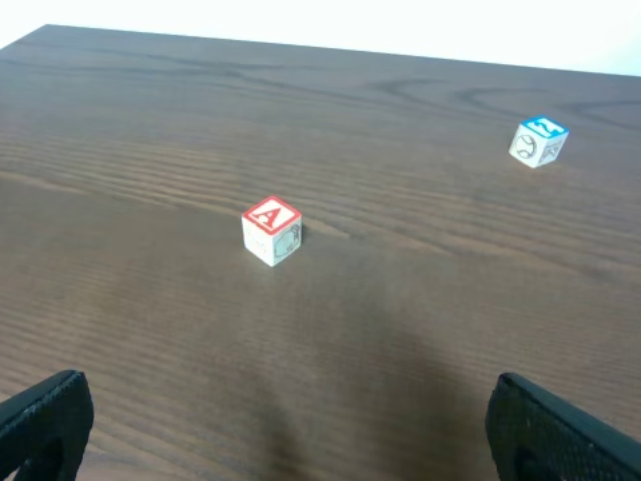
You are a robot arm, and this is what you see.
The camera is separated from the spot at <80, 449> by 8.9 centimetres.
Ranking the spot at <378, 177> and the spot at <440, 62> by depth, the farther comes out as the spot at <440, 62>.
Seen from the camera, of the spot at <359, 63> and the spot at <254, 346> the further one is the spot at <359, 63>.
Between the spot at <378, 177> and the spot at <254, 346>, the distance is 19.0 centimetres.
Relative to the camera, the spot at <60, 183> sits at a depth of 35.1 centimetres.
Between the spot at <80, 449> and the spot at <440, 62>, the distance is 56.6 centimetres.
